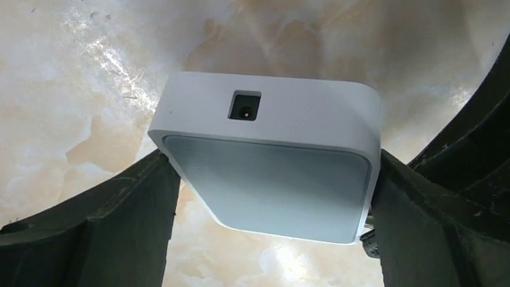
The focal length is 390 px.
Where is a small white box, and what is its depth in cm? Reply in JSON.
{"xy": [269, 139], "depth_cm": 10.8}
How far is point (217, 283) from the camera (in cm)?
24.9
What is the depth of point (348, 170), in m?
0.115
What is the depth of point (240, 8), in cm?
16.6
